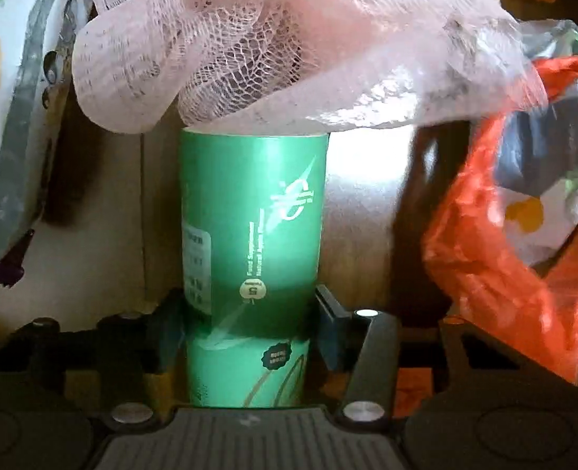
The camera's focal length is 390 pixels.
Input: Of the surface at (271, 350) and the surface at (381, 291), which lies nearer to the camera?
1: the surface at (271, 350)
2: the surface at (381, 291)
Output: 1: the surface at (271, 350)
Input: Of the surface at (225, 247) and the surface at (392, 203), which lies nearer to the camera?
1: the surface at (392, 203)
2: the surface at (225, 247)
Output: 2: the surface at (225, 247)
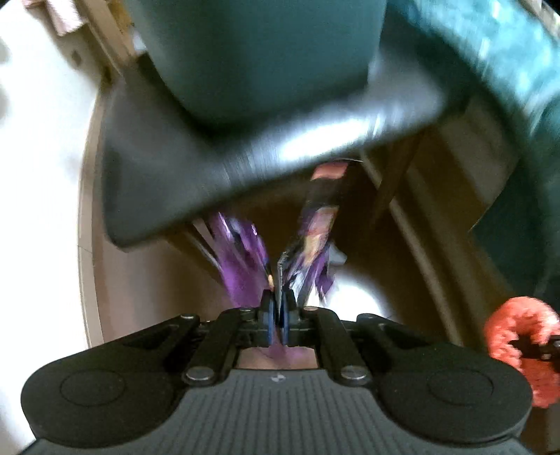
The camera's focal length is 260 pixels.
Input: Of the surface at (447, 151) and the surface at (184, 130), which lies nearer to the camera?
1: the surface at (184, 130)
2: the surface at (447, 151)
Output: 1: the surface at (184, 130)
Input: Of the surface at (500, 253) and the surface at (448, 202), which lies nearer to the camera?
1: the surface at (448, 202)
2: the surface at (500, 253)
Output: 2: the surface at (500, 253)
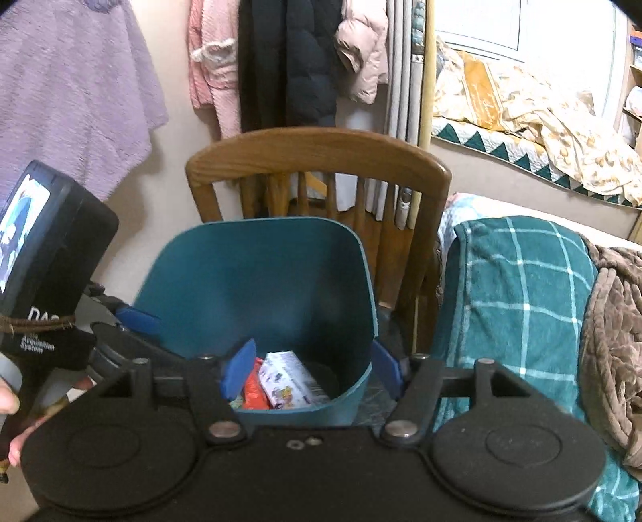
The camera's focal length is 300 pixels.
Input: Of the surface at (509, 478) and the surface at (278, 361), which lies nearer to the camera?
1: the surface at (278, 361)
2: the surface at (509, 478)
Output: 2: the surface at (509, 478)
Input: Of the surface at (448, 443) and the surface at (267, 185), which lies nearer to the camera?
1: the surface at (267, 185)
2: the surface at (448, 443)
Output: 2: the surface at (448, 443)
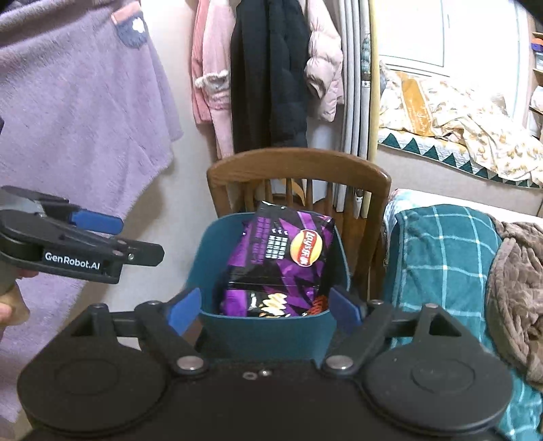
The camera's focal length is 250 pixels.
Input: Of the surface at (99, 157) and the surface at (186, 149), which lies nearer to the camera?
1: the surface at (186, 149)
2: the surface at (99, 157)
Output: 2: the surface at (99, 157)
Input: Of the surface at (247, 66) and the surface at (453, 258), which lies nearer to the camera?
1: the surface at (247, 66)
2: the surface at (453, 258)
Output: 2: the surface at (453, 258)
